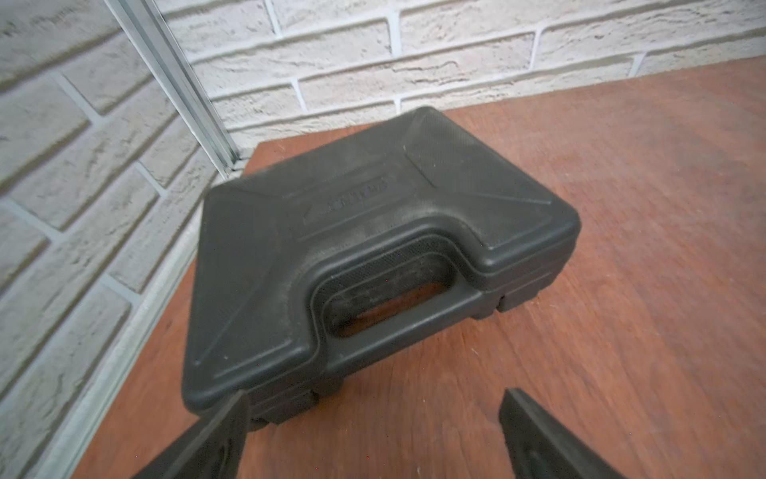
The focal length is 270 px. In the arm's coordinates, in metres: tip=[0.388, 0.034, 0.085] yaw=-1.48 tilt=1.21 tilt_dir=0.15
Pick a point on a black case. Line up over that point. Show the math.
Black case: pixel (373, 232)
Where the gripper would land: (401, 437)
Offset right in the picture: about -0.007 m
Offset up in the picture: about 0.096 m
Picture right, in the arm's axes = (cos(yaw), sin(yaw)) = (cos(-1.48), sin(-1.48)) = (0.091, -0.996)
Picture up, in the arm's axes = (-sin(yaw), cos(yaw)) = (0.996, 0.091)
Move = offset right * picture right + offset up * picture up = -0.007 * (0.091, -0.996) + 0.096 * (0.996, 0.091) = (0.095, 0.016) m
New position = tip + move = (0.388, 0.034) + (0.095, 0.016) = (0.483, 0.050) m
Distance to move = sqrt(0.095^2 + 0.016^2) = 0.096 m
Lined up before the move (within 0.02 m)? 0.096 >= 0.02, so no
